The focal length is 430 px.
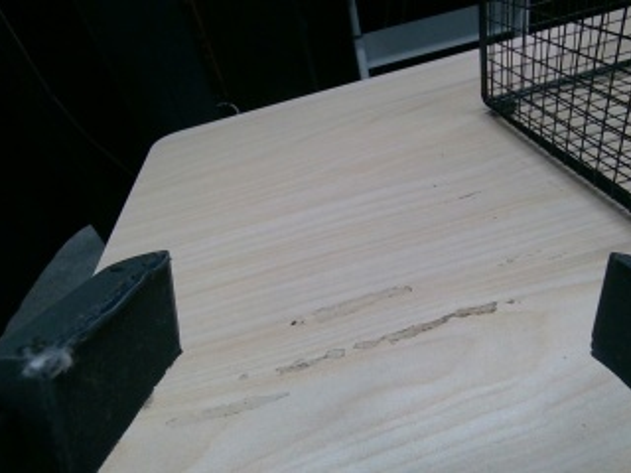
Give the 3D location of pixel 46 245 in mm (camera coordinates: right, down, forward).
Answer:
(-796, 26, 1327)

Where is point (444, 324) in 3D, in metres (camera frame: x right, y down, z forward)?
(0.054, 0.037, 0.175)

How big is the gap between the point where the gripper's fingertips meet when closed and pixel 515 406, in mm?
76

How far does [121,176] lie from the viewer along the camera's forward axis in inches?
55.65

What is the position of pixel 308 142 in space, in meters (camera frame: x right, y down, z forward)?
(-0.005, -0.078, 0.359)

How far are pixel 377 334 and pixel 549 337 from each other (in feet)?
0.22

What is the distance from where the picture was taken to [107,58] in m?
1.27

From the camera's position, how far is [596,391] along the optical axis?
136 millimetres

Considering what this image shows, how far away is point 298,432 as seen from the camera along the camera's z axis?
0.509 feet

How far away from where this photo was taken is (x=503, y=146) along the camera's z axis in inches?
10.88

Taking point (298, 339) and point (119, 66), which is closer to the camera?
point (298, 339)

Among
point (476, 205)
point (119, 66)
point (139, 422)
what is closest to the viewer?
point (139, 422)

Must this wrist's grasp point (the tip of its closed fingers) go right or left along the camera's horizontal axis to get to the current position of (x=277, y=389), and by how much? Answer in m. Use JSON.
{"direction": "left", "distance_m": 0.033}

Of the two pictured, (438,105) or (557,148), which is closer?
(557,148)

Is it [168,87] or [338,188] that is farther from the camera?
[168,87]

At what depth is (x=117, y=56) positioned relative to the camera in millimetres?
1283

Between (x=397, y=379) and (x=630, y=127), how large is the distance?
0.23m

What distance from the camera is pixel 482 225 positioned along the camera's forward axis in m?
0.22

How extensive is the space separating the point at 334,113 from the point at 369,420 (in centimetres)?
30.6

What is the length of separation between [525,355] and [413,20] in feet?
5.68

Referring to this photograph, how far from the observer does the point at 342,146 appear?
339mm

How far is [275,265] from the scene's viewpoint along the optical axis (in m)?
0.24

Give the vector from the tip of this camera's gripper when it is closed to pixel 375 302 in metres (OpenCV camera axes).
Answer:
(0.010, 0.023, 0.084)

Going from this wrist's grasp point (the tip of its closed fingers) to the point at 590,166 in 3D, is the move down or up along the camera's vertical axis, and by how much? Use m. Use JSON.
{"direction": "up", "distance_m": 0.046}

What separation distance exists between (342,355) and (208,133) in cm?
32.7

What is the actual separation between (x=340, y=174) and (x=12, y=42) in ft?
4.01

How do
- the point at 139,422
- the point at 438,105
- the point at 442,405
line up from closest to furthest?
the point at 442,405
the point at 139,422
the point at 438,105
